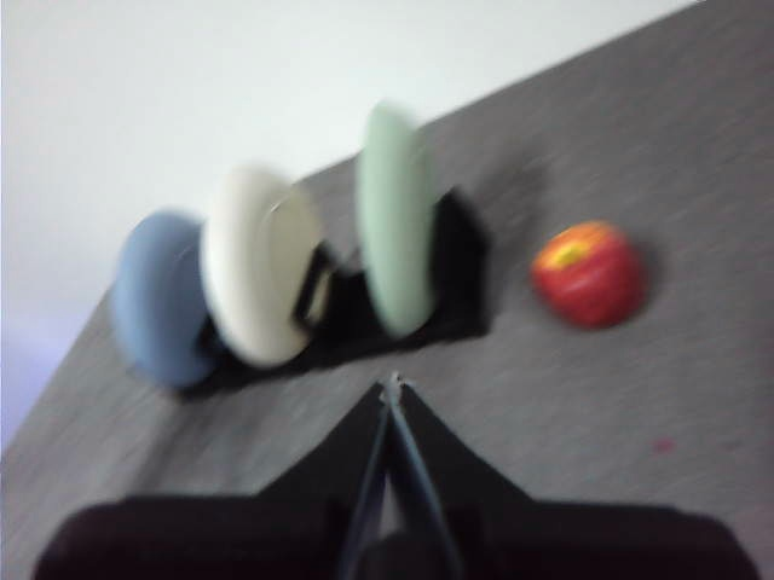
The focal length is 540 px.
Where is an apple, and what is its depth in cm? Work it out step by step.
Position in the image: (589, 274)
Edges: (555, 235), (627, 316)
Size in pixels = √((627 - 555)² + (316 - 235)²) = 108 px
Physical size ≈ 7.7 cm
Depth = focal length × physical size / size in pixels = 540 × 7.7 / 108 = 38.5 cm
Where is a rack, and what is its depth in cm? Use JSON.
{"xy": [352, 307], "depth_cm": 57.7}
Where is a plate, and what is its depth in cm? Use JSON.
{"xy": [256, 279], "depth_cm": 46.9}
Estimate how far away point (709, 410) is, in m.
0.337
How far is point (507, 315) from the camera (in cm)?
47.3
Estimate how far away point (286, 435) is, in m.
0.530
